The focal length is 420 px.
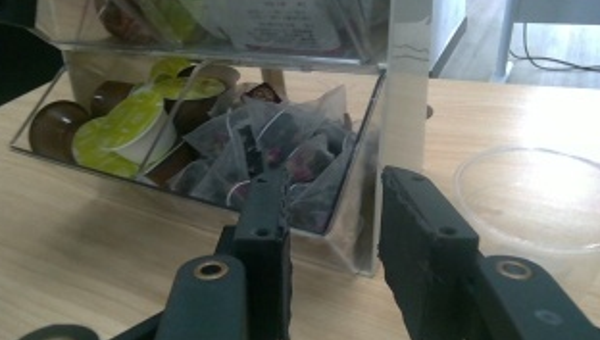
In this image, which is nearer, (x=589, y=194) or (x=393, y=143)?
(x=589, y=194)

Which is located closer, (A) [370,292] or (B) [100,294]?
(A) [370,292]

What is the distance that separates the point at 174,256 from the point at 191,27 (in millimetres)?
159

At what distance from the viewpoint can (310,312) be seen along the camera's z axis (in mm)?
249

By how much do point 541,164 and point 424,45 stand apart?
10.7 cm

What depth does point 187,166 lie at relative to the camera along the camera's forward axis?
0.288 metres

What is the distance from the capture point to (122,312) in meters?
0.266

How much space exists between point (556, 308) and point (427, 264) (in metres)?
0.021

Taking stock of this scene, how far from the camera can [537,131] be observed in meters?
0.370

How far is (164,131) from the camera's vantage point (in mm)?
277

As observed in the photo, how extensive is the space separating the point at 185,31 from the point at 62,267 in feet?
0.645

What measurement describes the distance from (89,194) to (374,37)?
30.1cm

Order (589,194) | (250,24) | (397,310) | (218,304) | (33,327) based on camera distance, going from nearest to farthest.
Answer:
1. (218,304)
2. (589,194)
3. (250,24)
4. (397,310)
5. (33,327)

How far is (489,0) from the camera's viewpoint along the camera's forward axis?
275.2 cm

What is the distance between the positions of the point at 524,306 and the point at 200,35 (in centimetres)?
23.2

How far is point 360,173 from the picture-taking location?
22.3cm

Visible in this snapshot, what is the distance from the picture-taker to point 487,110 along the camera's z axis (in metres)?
0.413

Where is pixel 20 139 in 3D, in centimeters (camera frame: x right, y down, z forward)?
(-20.6, -2.3, 30.7)

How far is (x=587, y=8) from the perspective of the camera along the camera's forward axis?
154.8cm

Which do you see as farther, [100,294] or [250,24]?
[100,294]

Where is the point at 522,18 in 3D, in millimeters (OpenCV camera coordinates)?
(878, -600, 1650)

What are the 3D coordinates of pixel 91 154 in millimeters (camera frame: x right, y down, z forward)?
(-141, -10, 283)

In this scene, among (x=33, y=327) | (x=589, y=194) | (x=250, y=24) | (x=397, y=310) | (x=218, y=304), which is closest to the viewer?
(x=218, y=304)
